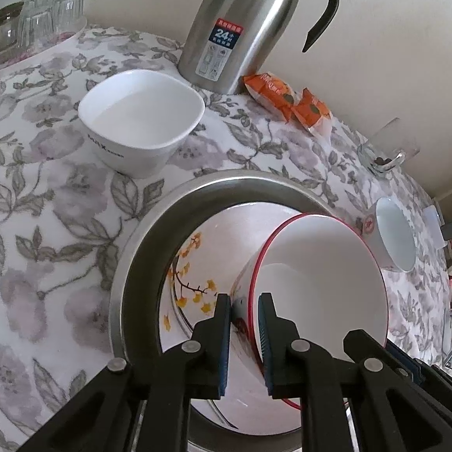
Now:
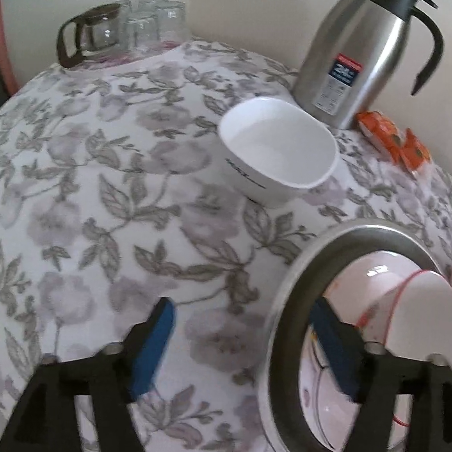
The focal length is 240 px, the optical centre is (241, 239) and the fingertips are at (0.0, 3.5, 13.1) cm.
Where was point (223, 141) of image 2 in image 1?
[81, 118]
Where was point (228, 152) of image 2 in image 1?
[86, 127]
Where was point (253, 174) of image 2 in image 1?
[109, 145]
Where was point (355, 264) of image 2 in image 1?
[214, 220]
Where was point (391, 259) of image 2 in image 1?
[264, 210]
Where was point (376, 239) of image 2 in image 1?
[241, 190]
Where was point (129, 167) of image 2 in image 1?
[12, 161]
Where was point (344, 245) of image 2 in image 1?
[203, 201]
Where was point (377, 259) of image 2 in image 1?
[245, 212]
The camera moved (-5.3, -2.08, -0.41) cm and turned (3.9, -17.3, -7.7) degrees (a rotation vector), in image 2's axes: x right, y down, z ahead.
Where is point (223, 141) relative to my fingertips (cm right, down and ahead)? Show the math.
In image 1: (81, 118)
Lens distortion: too large to triangulate
Depth by eye ≈ 18.6 cm
Right of the camera ≈ -1.4 cm
Down from the camera ≈ -8.1 cm
Offset = (right, down, depth) - fingertips = (-1.4, -8.1, 18.6) - (0.0, 3.5, 13.1) = (-1.4, -11.6, 5.5) cm
Between the fingers? no
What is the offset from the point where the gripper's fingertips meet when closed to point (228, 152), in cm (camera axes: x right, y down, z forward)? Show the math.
In image 1: (86, 127)
Lens distortion: too large to triangulate
Depth by eye ≈ 19.0 cm
Right of the camera ≈ -1.1 cm
Down from the camera ≈ -7.2 cm
Offset = (right, down, depth) - fingertips = (-1.1, -7.2, 19.0) - (0.0, 3.5, 13.1) = (-1.1, -10.7, 5.9) cm
Between the fingers? no
